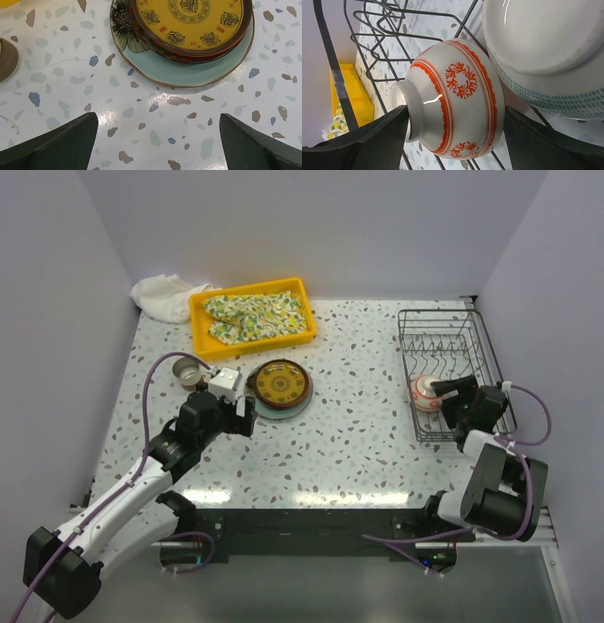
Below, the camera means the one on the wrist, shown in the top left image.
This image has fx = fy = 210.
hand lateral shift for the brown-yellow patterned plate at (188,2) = 3.3 cm to the right.
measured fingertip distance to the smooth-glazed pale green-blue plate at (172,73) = 13.1 cm.
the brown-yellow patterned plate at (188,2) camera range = 27.3 cm.
